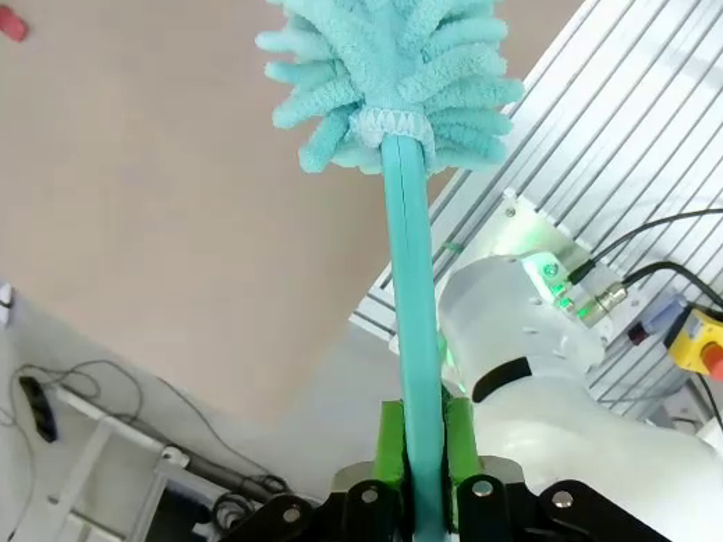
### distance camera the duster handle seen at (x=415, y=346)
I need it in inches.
4.6 inches

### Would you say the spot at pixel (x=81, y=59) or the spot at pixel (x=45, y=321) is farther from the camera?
The spot at pixel (x=45, y=321)

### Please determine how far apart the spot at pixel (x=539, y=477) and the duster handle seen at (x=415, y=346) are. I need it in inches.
10.6 inches

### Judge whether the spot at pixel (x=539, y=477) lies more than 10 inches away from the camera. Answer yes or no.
Yes

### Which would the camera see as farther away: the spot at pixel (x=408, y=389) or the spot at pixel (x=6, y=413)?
The spot at pixel (x=6, y=413)

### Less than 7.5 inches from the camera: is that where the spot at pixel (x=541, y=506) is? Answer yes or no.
Yes

